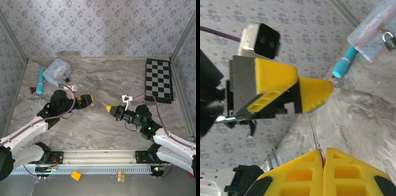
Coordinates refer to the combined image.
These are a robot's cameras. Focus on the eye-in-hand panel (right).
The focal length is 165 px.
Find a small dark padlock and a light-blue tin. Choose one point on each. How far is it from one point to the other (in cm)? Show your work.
Small dark padlock: pixel (389, 39), depth ≈ 46.1 cm
Light-blue tin: pixel (377, 26), depth ≈ 45.7 cm
Difference across the image ≈ 4.9 cm
Depth difference = 46.1 - 45.7 = 0.4 cm
Straight-line distance = sqrt(difference across the image^2 + depth difference^2) = sqrt(4.9^2 + 0.4^2) = 4.9 cm
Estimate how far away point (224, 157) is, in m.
0.660
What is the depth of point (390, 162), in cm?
28.0
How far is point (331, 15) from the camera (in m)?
0.795
